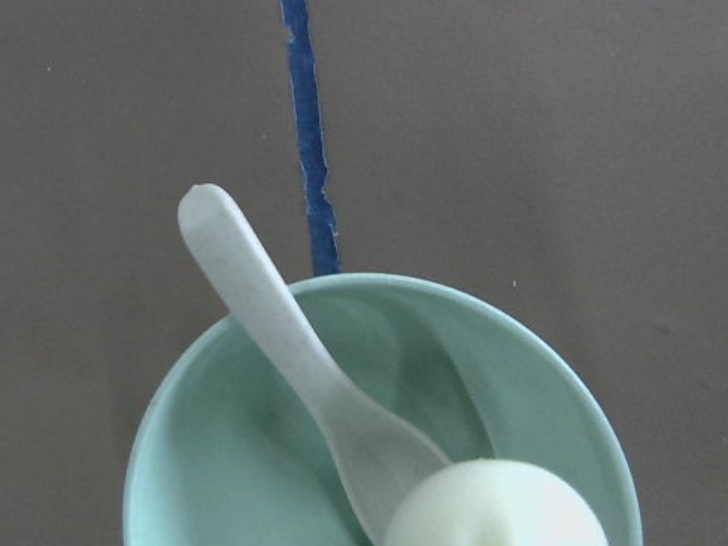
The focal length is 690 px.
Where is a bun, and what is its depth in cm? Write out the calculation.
Pixel: (494, 525)
Opposite edges: (391, 521), (598, 521)
Span in pixels = 598 - 391 = 207 px
Physical span ≈ 5.5 cm
Depth = focal length · physical span / span in pixels = 690 · 5.5 / 207 = 18.3 cm
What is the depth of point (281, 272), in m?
0.25
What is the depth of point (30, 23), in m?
0.27
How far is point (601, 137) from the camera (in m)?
0.23
